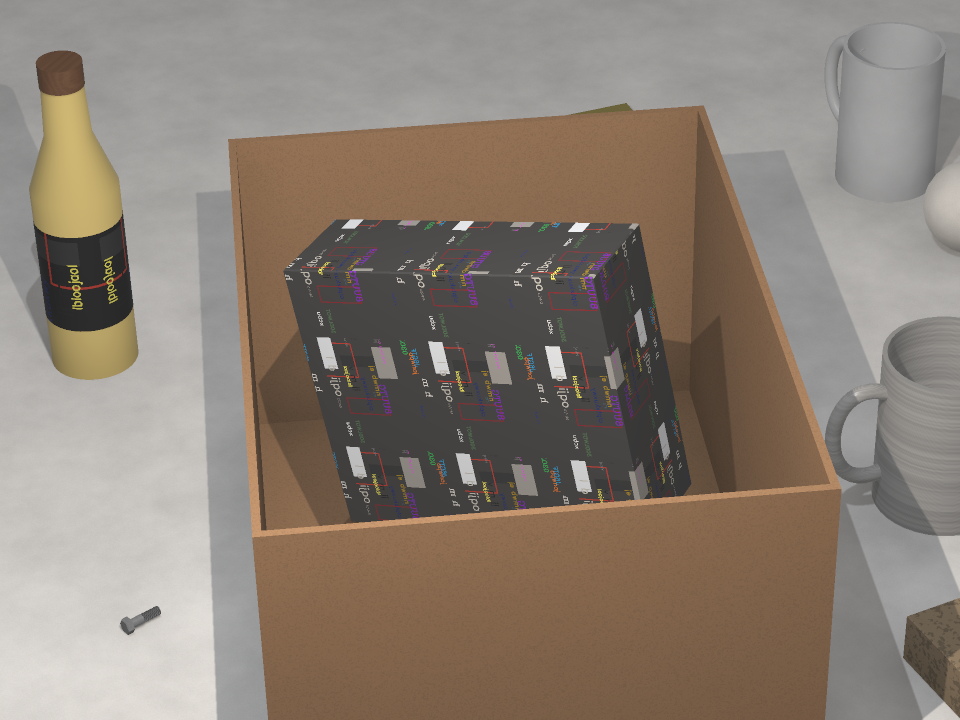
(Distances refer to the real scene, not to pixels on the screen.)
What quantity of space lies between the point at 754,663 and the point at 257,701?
31.3 cm

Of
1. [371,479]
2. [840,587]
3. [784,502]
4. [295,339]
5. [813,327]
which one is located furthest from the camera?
[813,327]

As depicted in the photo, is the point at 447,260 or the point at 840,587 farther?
the point at 840,587

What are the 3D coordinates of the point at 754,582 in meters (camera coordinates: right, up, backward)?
(0.143, -0.116, -1.395)

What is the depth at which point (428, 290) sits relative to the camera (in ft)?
4.680

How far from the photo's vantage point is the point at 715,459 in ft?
5.663

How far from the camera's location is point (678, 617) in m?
1.403

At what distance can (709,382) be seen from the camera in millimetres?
1726

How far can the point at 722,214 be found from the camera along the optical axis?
5.342 feet

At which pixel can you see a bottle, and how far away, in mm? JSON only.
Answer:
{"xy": [80, 232], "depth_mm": 1775}

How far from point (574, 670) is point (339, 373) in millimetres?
213

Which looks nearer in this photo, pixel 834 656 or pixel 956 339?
pixel 834 656

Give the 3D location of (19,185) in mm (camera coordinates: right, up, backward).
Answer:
(-353, 134, -2057)

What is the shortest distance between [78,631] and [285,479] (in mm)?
186

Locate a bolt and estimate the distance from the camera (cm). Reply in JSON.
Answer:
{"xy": [138, 620], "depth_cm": 162.2}

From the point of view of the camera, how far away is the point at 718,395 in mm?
1695

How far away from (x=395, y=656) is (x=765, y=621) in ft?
0.641

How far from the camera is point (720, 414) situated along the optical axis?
1.693 metres

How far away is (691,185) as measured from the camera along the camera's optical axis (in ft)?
5.644
